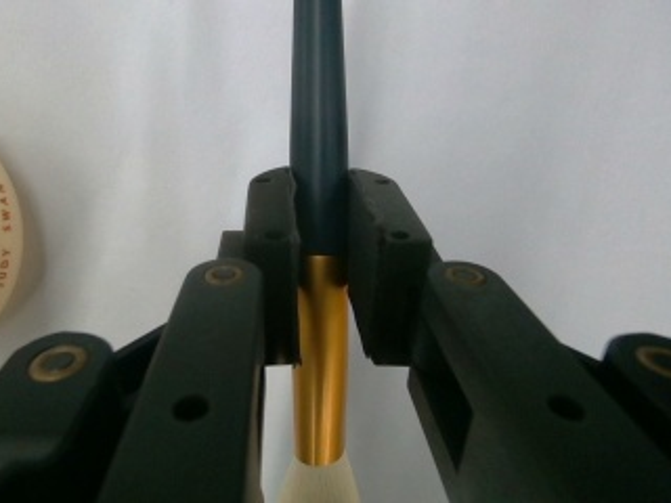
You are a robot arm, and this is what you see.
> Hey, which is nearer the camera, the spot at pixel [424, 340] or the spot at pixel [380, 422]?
spot at pixel [424, 340]
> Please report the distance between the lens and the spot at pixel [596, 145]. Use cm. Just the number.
18.8
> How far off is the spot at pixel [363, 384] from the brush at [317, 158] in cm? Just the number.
10.8
